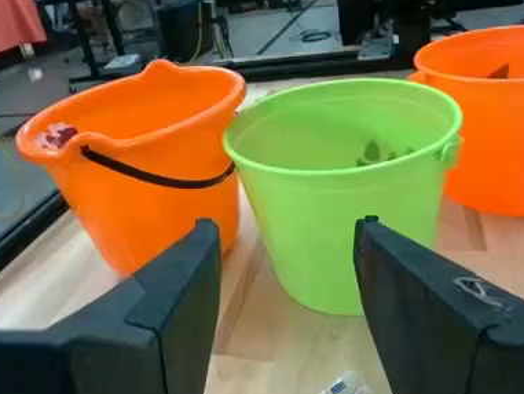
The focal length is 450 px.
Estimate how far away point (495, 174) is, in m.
0.332
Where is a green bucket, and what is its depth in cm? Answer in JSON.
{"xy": [341, 146], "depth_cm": 36.4}
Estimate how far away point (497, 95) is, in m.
0.296
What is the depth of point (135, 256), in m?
0.326
